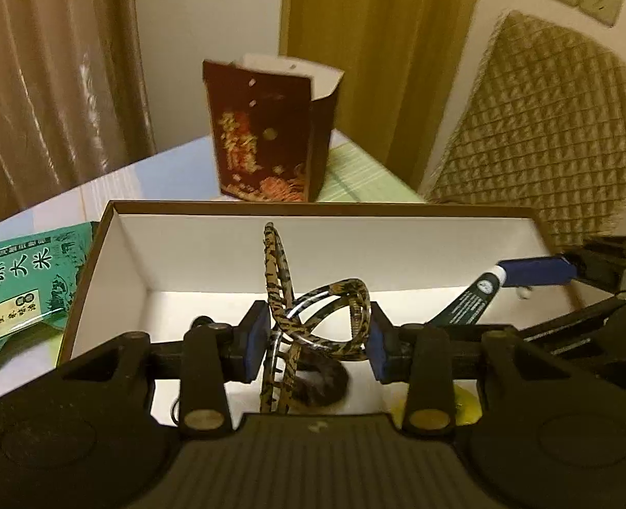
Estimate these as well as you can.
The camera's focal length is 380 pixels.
Tell me the distance from the viewpoint to the table at (144, 176). In metres, please.
0.43 m
So how far away from us is pixel (121, 207) in this picture, in metres?
0.26 m
For this photo, is pixel (157, 62) or pixel (554, 176) closer to the camera?
pixel (554, 176)
Need depth of the mustard-yellow drape at (376, 16) from the camera. In metres, please.
0.52 m
what's the real distance the mustard-yellow drape at (376, 16) to pixel (524, 390)
In metres, please.
0.61 m
